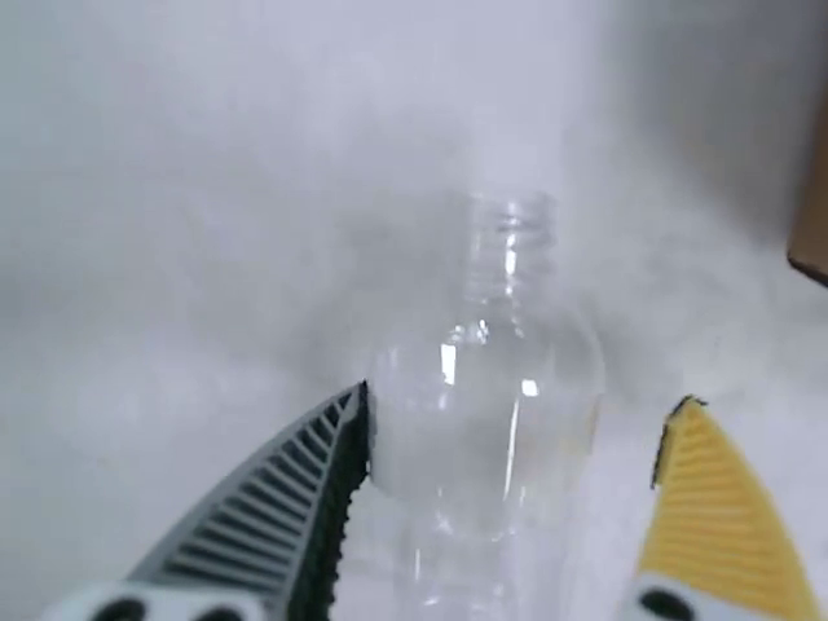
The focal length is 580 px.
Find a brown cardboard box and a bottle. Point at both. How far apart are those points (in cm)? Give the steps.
Brown cardboard box: pixel (809, 236), depth ≈ 10.8 cm
Bottle: pixel (487, 381), depth ≈ 12.1 cm
Gap across the image ≈ 6.4 cm
Depth gap = 12.1 - 10.8 = 1.3 cm
Distance = √(gap across the image² + depth gap²) = √(6.4² + 1.3²) = 6.5 cm
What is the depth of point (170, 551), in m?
0.082
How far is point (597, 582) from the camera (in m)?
0.147
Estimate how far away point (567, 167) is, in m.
0.112
